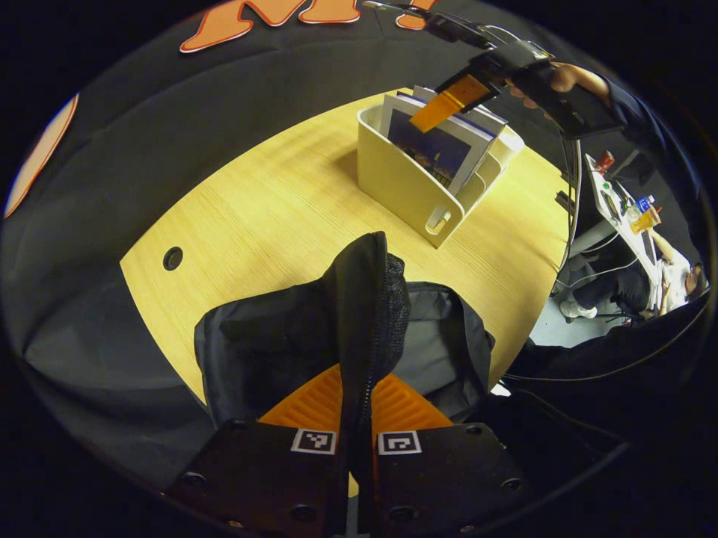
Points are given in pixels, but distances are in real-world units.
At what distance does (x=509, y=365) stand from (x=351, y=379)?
421 mm

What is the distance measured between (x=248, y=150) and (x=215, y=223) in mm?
253

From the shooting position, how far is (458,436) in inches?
2.37

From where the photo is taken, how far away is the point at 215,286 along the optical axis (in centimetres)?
38.4

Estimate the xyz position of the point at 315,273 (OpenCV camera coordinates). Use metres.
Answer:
(-0.075, 0.008, 0.406)

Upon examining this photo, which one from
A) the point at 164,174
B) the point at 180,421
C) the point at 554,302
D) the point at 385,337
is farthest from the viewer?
the point at 554,302

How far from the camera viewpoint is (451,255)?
43.8 centimetres

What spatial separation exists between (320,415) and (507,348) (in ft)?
1.434

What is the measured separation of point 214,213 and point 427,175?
43.0cm

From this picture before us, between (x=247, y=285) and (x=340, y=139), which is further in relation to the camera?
(x=340, y=139)

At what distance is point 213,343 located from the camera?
0.282 meters

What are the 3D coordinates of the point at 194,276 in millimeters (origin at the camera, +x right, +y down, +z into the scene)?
(-320, 16, 387)

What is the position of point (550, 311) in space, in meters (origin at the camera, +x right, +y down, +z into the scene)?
(1.164, 0.286, 1.086)

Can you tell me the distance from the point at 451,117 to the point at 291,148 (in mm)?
422

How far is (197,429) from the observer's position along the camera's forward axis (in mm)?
491

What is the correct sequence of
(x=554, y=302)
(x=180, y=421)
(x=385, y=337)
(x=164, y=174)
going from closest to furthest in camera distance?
(x=385, y=337)
(x=164, y=174)
(x=180, y=421)
(x=554, y=302)

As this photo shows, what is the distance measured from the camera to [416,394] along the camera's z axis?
101 mm

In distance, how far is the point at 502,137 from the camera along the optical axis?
0.370 metres

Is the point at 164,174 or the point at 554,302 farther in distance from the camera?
the point at 554,302

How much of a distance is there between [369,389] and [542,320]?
145.6cm

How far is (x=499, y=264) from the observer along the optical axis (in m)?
0.440

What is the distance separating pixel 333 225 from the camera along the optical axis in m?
0.443

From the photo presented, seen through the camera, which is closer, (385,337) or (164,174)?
(385,337)
